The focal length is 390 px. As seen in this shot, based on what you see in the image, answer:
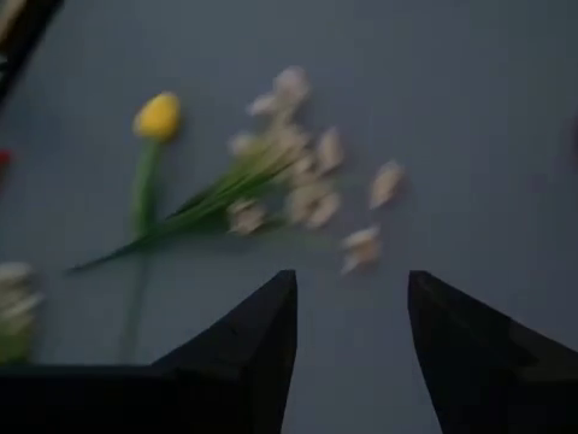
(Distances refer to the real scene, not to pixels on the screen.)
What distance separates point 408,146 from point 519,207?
8.8 centimetres

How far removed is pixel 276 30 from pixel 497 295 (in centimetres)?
31.0

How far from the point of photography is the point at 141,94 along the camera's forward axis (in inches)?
18.18

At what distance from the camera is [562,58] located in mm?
248

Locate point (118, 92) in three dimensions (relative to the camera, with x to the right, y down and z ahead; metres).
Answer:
(-0.203, -0.149, 0.486)

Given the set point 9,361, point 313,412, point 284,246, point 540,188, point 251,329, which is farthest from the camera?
point 9,361

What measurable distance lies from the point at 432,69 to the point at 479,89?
0.134 feet

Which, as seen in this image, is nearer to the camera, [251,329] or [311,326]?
[251,329]

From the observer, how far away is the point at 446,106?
0.918 ft

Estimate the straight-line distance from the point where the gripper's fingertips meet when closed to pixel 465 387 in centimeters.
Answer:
4.3

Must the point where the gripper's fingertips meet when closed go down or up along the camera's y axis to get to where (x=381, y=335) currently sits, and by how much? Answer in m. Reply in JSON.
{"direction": "down", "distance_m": 0.061}

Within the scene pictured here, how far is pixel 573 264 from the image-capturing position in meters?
0.216

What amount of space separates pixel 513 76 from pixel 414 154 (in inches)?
3.36

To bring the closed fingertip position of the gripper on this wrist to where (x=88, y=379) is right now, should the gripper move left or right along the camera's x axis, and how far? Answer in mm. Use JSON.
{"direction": "left", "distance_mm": 37}

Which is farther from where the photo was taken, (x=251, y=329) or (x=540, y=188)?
(x=540, y=188)

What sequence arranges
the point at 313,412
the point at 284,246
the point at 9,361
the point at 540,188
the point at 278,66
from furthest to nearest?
the point at 9,361 → the point at 278,66 → the point at 284,246 → the point at 313,412 → the point at 540,188

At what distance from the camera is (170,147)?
0.413 meters

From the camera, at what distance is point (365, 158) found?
30.1cm

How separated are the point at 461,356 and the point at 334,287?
21.7cm

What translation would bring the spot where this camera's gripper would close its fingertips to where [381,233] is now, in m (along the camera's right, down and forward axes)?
(0.048, -0.008, 0.171)

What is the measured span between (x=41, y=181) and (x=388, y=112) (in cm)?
44.2

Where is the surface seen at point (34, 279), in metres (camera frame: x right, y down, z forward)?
(-0.290, 0.071, 0.468)

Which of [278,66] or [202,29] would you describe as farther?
[202,29]

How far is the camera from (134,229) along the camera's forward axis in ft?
1.333

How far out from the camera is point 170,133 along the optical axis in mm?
408

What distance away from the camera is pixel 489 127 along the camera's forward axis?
260mm

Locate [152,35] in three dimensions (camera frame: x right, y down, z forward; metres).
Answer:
(-0.163, -0.218, 0.484)
